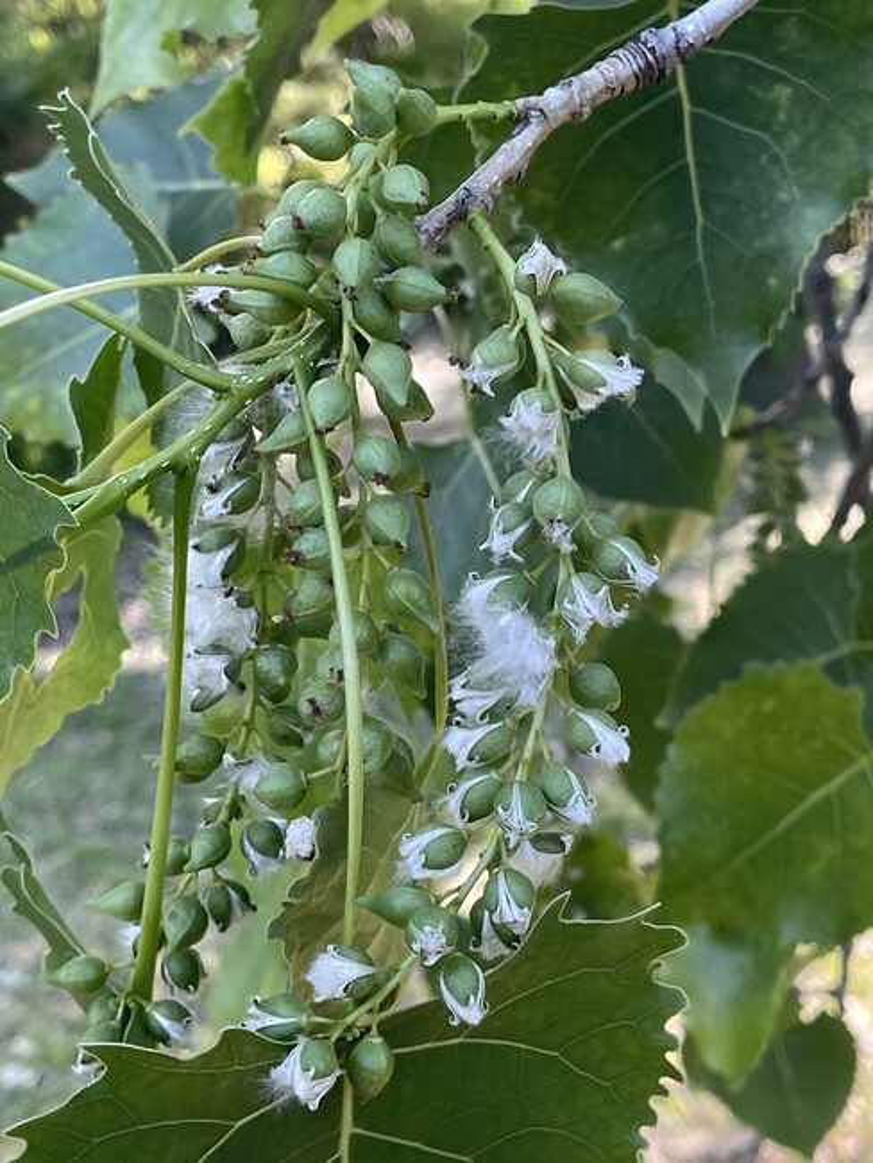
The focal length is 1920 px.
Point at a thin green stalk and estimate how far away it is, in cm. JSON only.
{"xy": [349, 661], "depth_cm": 24.1}
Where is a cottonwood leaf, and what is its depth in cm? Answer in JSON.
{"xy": [439, 1085], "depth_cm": 25.9}
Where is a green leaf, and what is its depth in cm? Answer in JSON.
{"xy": [136, 229], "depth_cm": 30.7}
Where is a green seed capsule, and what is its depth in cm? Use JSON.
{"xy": [398, 902], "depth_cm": 23.7}
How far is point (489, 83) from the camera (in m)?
0.320
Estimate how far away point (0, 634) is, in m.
0.253
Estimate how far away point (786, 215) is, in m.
0.325
